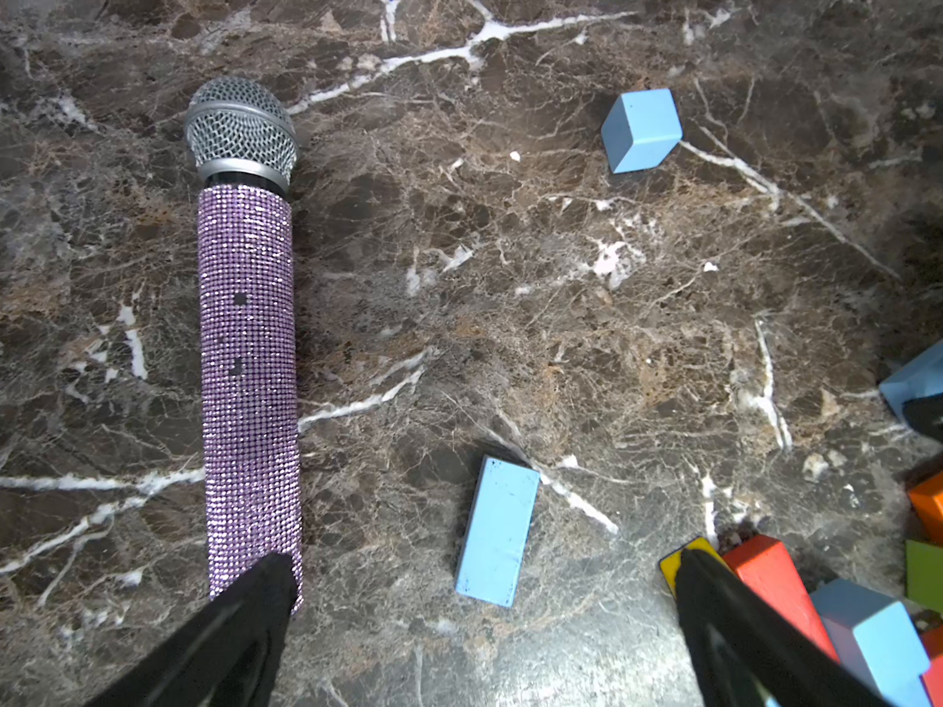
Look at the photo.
<question>Which way, right or left, should a helper shove the purple glitter microphone, as seen by the camera, so the gap between it and the gripper grows?</question>
<answer>left</answer>
<question>Which way, left or right, would the blue bar travel in the picture if someone kicked it straight at the purple glitter microphone?</question>
<answer>left</answer>
<question>Spin the picture half a turn in its own plane. Which side of the blue bar is the lone blue cube seen at (642, 128) on then, left or right?</question>
<answer>left</answer>
